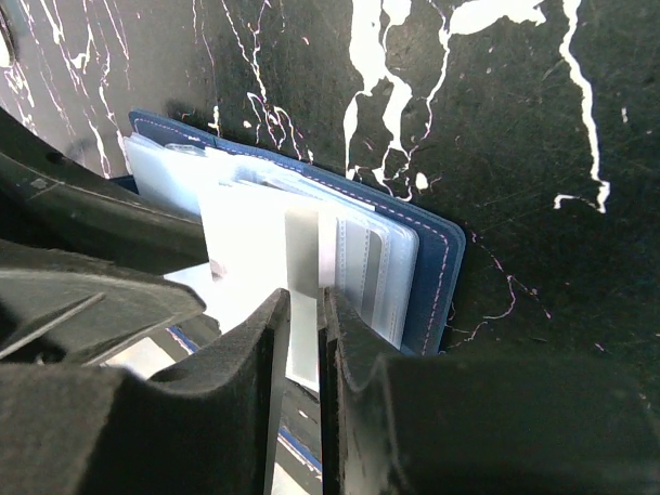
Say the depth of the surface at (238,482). about 0.067 m
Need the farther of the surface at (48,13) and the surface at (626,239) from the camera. the surface at (48,13)
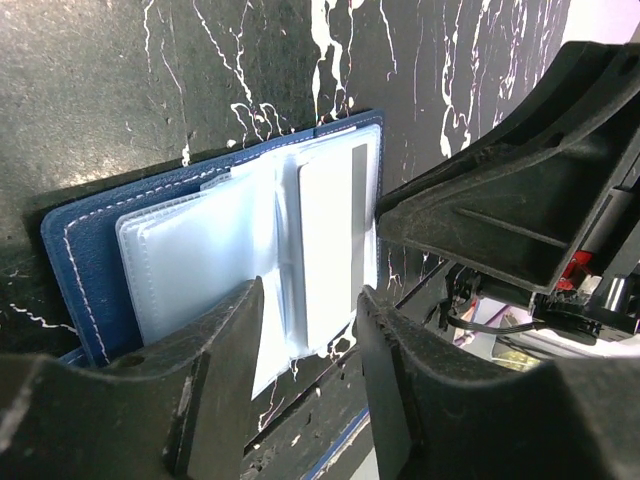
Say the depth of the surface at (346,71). about 0.170 m
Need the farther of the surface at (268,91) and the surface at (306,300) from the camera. the surface at (306,300)
